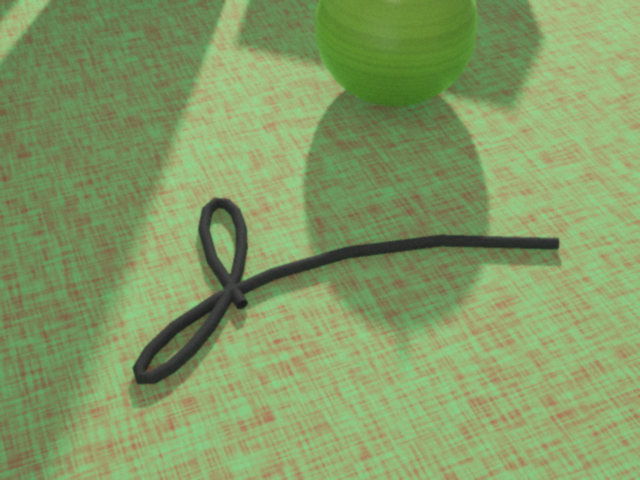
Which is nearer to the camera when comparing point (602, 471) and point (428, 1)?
point (602, 471)

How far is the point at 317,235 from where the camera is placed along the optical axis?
1.182 ft

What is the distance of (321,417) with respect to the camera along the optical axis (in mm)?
297

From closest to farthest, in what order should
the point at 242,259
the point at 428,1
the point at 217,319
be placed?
the point at 217,319 → the point at 242,259 → the point at 428,1

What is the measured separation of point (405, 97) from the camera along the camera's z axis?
1.315ft

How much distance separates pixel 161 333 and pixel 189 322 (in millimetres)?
11

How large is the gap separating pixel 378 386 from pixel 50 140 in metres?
0.190

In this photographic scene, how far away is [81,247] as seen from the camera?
353mm

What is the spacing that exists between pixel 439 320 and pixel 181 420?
9.7 cm

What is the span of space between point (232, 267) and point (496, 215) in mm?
109

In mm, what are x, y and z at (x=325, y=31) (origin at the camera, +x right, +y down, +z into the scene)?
(2, -89, 396)

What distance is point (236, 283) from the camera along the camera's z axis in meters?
0.335

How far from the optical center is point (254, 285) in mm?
335

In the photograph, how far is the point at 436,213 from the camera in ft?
1.217

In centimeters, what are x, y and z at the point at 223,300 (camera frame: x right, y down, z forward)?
(-3.4, 2.1, 32.8)

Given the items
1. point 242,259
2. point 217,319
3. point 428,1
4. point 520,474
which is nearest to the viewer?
point 520,474

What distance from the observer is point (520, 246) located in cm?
35.4

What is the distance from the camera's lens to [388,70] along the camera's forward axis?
1.270 feet

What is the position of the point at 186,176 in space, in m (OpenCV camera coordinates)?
(-0.056, -0.026, 0.385)

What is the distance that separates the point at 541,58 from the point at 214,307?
22.8 centimetres

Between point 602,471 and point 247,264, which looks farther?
point 247,264

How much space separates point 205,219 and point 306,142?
0.069m
